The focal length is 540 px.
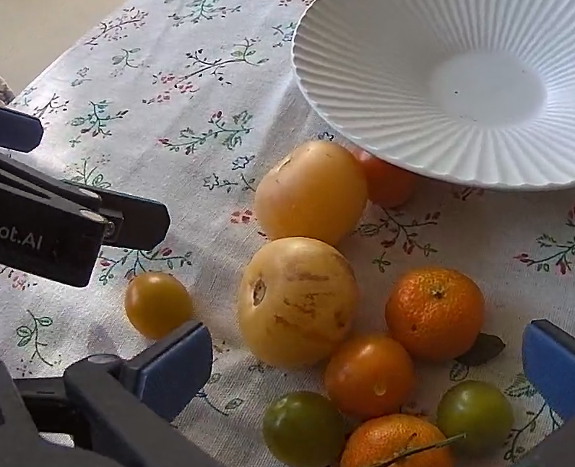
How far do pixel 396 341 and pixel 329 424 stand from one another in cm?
4.0

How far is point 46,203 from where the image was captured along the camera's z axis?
126mm

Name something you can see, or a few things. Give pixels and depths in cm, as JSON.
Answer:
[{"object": "stemmed mandarin", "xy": [397, 446], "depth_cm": 16.3}, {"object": "white ribbed plate", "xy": [487, 89], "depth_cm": 28.1}, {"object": "orange tomato", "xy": [370, 375], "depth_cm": 18.1}]

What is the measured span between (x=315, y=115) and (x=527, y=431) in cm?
19.5

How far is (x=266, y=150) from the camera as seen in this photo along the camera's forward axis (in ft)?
0.926

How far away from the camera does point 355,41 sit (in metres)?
0.290

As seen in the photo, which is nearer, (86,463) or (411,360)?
(86,463)

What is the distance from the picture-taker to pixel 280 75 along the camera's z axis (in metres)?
0.317

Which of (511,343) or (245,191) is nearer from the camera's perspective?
(511,343)

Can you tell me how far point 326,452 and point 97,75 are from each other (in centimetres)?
29.8

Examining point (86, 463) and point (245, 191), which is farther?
point (245, 191)

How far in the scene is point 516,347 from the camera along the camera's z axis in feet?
0.650

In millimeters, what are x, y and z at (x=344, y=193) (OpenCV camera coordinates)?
(24, -16, 221)

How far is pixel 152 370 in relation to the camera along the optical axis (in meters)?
0.104

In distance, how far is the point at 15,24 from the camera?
3.998ft

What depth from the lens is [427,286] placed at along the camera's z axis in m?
0.193

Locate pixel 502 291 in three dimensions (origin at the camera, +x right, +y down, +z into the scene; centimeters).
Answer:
(9.0, 2.5, 21.5)

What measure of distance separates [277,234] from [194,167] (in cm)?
8.0
